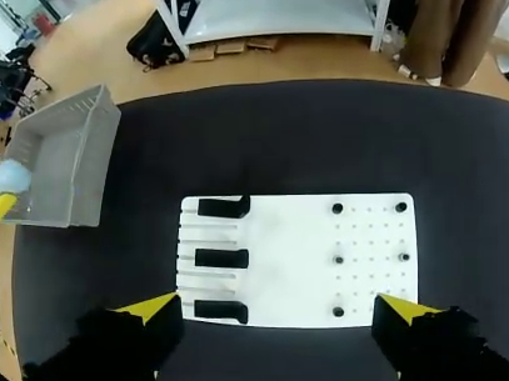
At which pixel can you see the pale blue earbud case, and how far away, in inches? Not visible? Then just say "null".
null

Point to the grey box. Not visible? Then just say "null".
[65, 159]

Locate the board with one point. Not visible? Then just say "null".
[302, 229]

